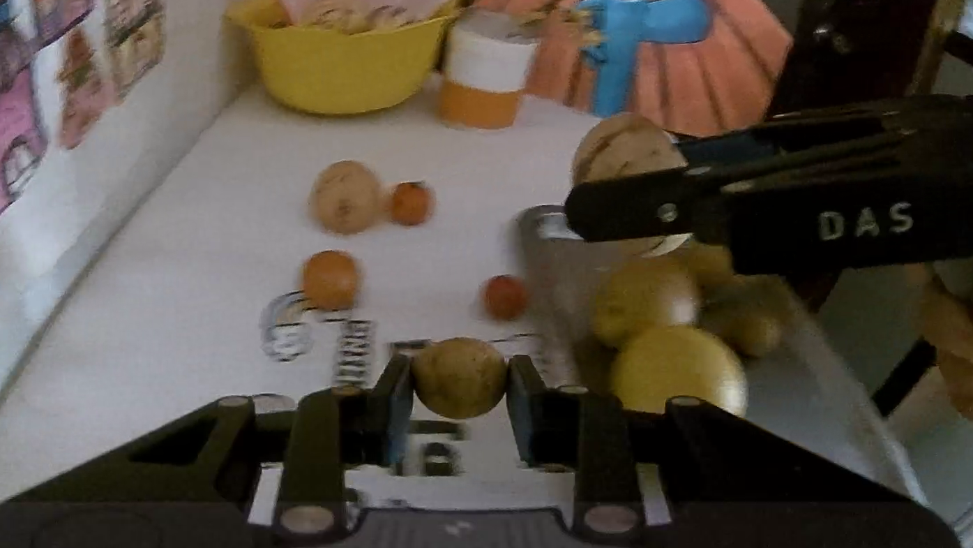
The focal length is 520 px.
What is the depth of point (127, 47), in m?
0.238
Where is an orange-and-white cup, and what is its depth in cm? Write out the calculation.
Pixel: (487, 66)
Opposite edges: (445, 62), (526, 78)
Span in the image = √((526 - 445)² + (78 - 62)²) = 83 px
Physical span ≈ 7.6 cm
Distance = focal length × physical span / span in the image = 520 × 7.6 / 83 = 47.6 cm
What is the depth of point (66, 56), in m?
0.178
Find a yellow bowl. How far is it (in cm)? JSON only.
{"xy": [313, 69], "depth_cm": 39.4}
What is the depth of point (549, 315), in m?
0.270
